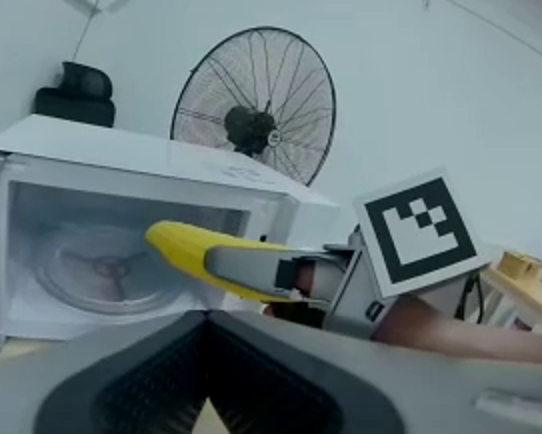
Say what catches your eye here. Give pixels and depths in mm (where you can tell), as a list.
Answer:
- glass turntable [97, 273]
- corn [199, 251]: 254 mm

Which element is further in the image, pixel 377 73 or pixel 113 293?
pixel 377 73

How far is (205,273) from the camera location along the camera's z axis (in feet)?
0.811

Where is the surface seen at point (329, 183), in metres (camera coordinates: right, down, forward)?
(0.334, -0.190, 1.750)

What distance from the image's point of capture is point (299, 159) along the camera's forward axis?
1.171 metres

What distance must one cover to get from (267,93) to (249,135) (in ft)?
0.589

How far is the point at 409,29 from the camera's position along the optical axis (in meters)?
1.537

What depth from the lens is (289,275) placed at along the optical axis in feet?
0.677

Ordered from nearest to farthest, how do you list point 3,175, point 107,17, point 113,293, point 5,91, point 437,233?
point 437,233 < point 3,175 < point 113,293 < point 5,91 < point 107,17

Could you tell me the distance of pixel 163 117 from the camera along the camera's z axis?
150.0 centimetres

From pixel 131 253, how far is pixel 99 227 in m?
0.100

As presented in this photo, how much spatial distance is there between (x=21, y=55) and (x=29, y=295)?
1.138 m

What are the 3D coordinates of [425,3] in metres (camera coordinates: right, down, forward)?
(0.985, -1.210, 1.502)

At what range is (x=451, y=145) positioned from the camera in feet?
5.881

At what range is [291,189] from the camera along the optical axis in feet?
1.438

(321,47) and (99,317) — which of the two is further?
(321,47)

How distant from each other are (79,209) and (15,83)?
0.908m

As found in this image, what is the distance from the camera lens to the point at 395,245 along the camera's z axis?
180mm
